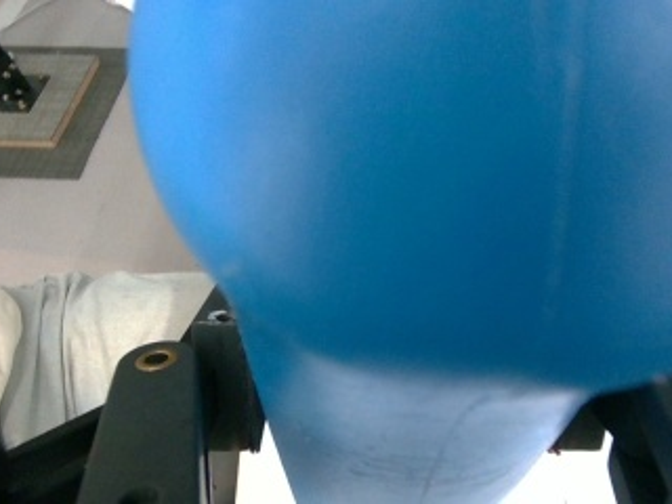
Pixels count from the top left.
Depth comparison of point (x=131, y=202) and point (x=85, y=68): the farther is point (x=85, y=68).
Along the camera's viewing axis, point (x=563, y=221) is 39 mm out.
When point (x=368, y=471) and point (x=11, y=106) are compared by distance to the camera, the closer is point (x=368, y=471).
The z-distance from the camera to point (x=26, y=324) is 428 mm.
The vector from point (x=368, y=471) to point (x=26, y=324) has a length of 462 mm.
